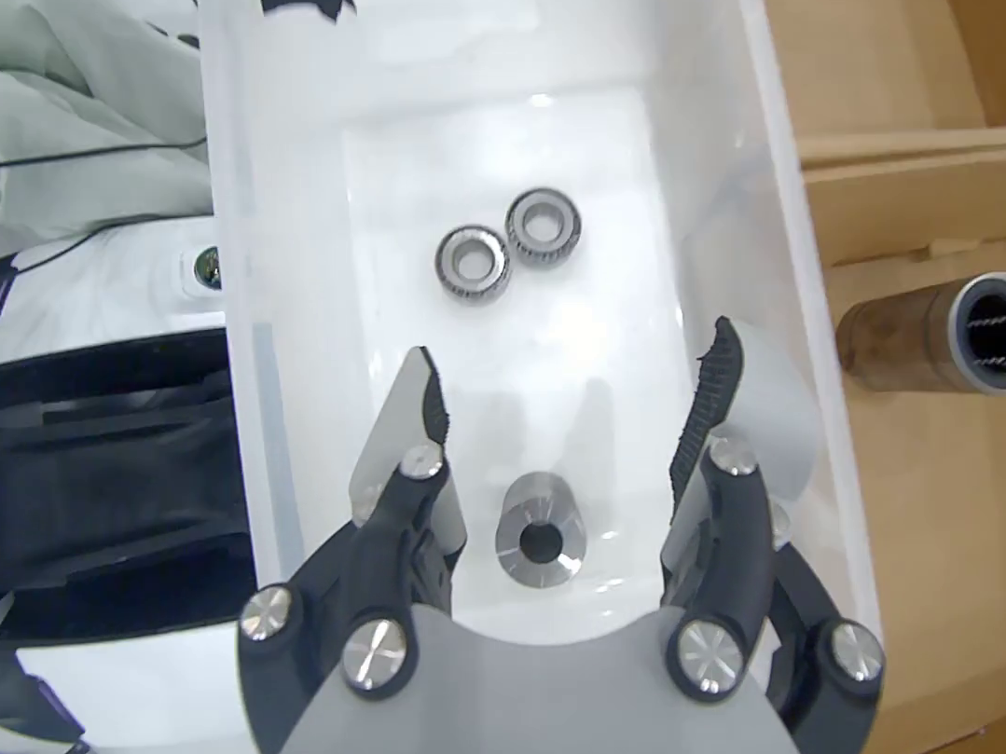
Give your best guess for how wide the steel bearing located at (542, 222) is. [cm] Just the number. 3.8
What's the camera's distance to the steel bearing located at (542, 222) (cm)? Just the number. 23.7
